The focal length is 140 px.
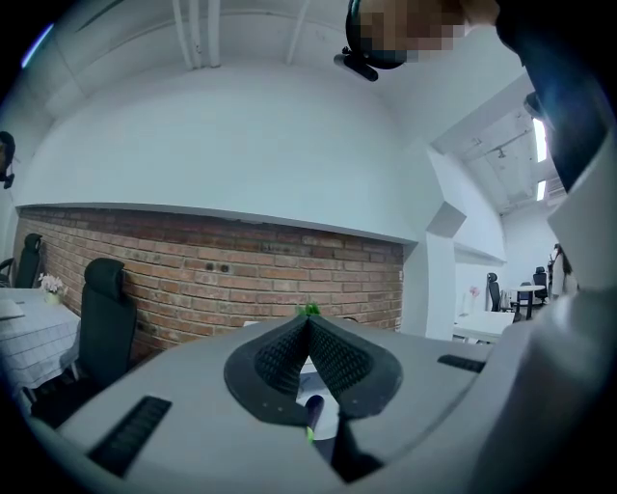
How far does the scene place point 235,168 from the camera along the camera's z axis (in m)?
0.553

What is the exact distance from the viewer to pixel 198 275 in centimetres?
55.5

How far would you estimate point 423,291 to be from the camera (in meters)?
0.713

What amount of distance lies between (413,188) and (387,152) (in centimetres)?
32.4

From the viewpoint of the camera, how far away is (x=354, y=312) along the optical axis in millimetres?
735

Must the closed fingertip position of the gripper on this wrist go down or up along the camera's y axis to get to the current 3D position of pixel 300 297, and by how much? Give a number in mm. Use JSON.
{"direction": "down", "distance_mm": 198}

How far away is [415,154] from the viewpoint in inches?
31.68

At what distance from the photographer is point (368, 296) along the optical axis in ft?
2.551

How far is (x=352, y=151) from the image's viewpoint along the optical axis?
2.530ft

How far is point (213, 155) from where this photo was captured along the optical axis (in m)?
0.533

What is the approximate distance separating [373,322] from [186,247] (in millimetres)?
1067

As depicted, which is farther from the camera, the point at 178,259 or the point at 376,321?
the point at 376,321

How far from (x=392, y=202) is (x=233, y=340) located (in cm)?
96.0

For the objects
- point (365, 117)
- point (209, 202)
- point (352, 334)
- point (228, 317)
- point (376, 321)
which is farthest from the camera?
point (365, 117)

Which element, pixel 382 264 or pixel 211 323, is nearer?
pixel 211 323

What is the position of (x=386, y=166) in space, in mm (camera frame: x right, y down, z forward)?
(522, -532, 843)

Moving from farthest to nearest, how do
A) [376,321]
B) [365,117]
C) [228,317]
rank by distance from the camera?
[365,117], [376,321], [228,317]

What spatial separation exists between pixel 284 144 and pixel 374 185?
542 millimetres

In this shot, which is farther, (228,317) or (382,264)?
(382,264)

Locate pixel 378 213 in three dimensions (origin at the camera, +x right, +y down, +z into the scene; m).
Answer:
(0.376, -0.171, 0.731)

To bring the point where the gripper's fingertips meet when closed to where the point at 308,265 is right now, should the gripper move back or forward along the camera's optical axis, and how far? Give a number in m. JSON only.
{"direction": "forward", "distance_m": 0.602}

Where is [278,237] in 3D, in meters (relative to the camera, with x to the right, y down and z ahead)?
(-0.147, -0.036, 0.691)

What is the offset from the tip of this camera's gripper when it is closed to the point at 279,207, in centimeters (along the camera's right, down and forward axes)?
(-12.9, -20.6, 46.7)

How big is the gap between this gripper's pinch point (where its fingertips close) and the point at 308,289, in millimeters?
601

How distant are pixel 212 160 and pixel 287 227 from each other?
47.5 cm

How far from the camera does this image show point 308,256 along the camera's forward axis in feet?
2.363

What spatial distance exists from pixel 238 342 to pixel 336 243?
2.424ft
